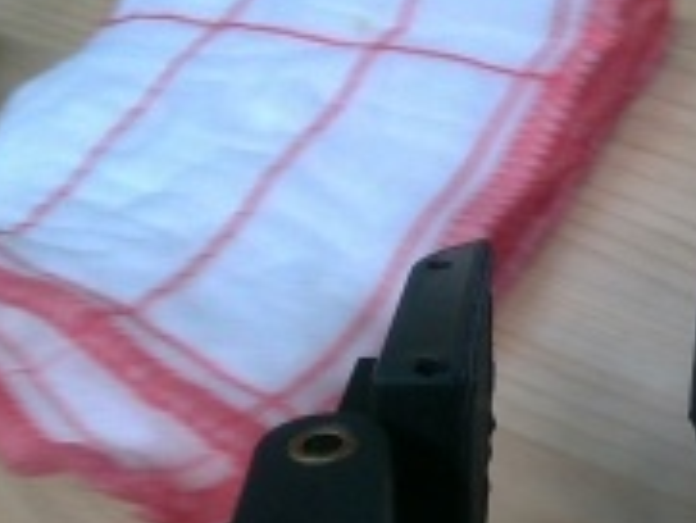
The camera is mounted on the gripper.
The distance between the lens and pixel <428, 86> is 16.7 cm.
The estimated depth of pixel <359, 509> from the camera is 6.4 cm.
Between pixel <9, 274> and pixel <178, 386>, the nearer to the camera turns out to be pixel <178, 386>.
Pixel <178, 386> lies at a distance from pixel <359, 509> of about 7.8 cm.
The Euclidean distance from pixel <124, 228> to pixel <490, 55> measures 7.7 cm.
